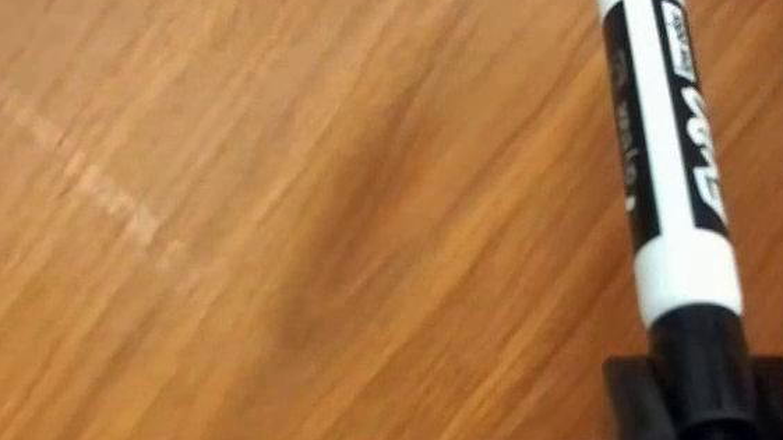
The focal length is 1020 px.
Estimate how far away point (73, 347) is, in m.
0.27
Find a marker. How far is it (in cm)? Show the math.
Position in the image: (685, 274)
Opposite edges: (631, 227), (724, 212)
Apparent size = sqrt((724 - 631)^2 + (227 - 212)^2) = 94 px
Physical size: about 1.6 cm
Distance = focal length * physical size / apparent size = 1020 * 1.6 / 94 = 17.4 cm
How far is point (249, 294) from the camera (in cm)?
27.3
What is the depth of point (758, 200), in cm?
28.0
